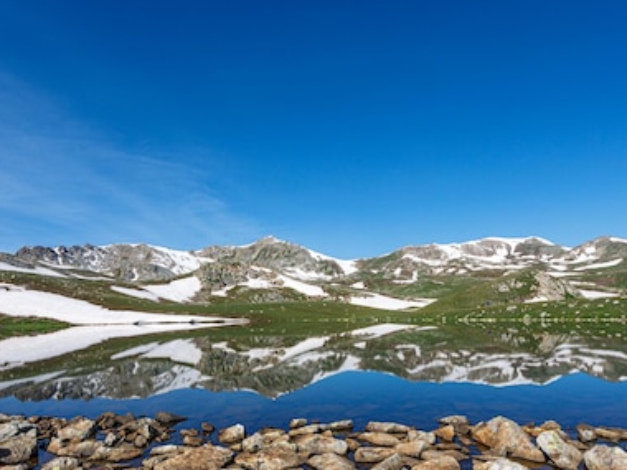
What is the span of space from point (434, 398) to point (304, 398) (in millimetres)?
9980

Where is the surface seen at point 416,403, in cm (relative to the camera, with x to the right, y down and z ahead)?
(754, 1253, 3301)

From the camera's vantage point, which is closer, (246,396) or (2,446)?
(2,446)

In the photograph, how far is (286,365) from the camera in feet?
171

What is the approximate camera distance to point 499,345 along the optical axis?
6658 centimetres

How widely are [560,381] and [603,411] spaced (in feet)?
32.4

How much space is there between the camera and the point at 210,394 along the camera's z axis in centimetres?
3635

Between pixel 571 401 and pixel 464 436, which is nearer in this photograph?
pixel 464 436

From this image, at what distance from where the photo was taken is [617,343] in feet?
213

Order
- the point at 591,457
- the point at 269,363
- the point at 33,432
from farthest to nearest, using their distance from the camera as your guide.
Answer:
the point at 269,363 > the point at 33,432 > the point at 591,457

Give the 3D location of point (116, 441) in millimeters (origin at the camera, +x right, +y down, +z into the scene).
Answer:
(-10485, 11106, 23737)

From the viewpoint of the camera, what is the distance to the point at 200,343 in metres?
75.8

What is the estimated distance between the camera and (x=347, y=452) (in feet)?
72.5

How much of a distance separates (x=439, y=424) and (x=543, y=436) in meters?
6.81

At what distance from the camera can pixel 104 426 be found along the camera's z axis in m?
27.5

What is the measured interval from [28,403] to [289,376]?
22.0 metres

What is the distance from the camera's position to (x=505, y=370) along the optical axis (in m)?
45.8

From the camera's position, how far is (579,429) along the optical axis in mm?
24219

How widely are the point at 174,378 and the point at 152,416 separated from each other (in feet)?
46.3

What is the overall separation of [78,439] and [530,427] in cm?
2508

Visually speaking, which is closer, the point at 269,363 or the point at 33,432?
the point at 33,432

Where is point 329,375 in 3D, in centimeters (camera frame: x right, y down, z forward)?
(156, 1432, 4532)

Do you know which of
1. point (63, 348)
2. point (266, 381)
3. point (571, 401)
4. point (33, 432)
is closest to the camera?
point (33, 432)
